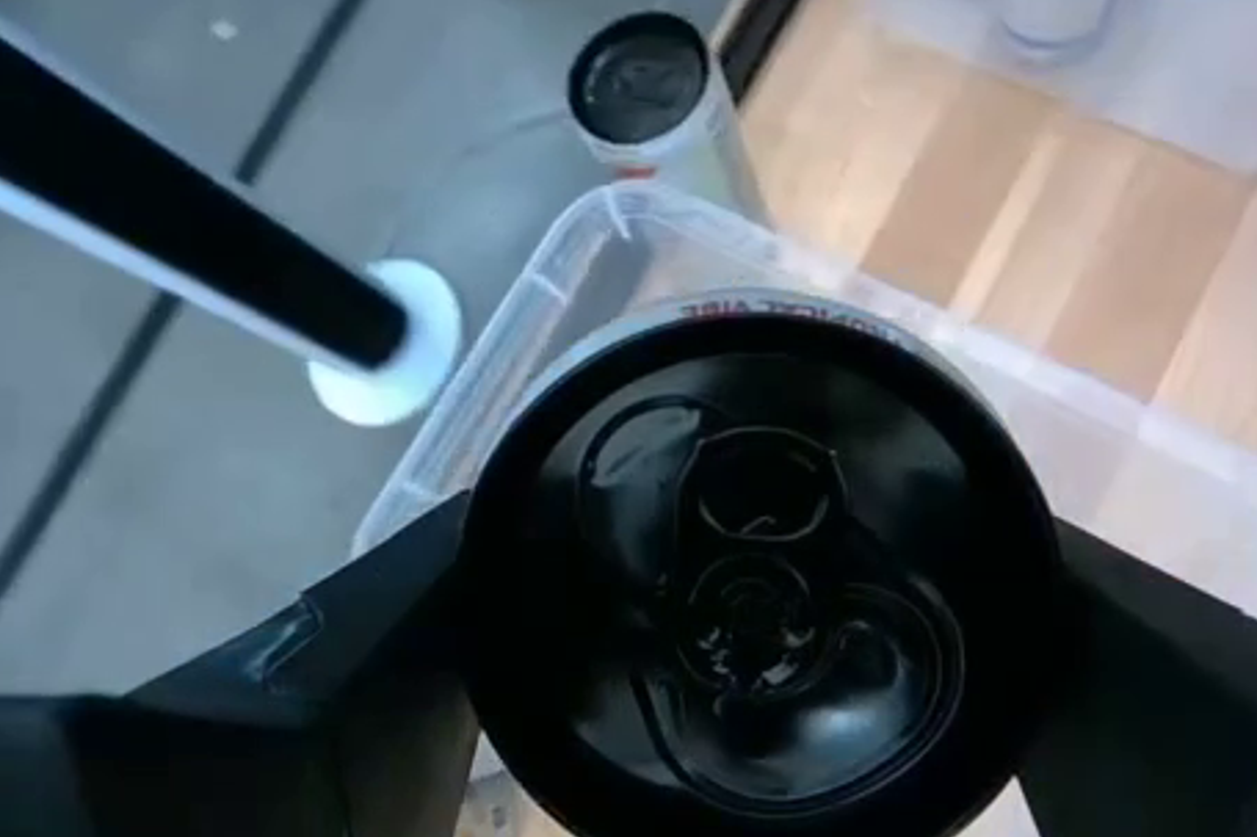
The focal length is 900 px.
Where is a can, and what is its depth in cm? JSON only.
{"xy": [650, 100], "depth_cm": 32.4}
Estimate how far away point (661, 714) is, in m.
0.088
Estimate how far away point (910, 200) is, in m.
0.442
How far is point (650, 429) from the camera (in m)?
0.089
